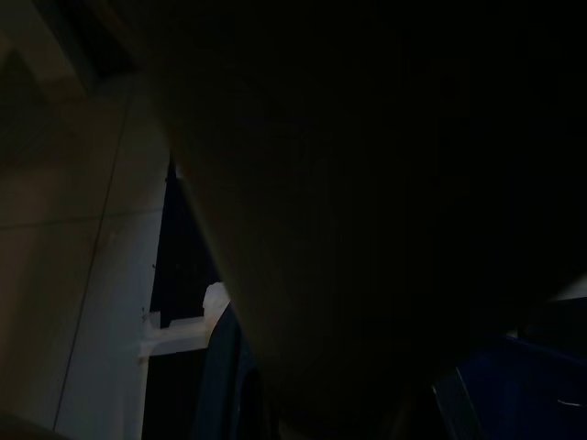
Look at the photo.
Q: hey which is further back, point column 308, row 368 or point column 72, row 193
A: point column 72, row 193
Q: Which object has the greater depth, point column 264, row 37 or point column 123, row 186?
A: point column 123, row 186
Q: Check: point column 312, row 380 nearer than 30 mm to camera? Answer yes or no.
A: No.
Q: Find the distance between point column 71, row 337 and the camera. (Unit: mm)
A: 718
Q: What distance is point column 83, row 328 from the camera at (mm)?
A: 726
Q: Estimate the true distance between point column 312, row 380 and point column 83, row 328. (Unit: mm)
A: 812
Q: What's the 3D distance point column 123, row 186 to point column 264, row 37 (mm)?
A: 911
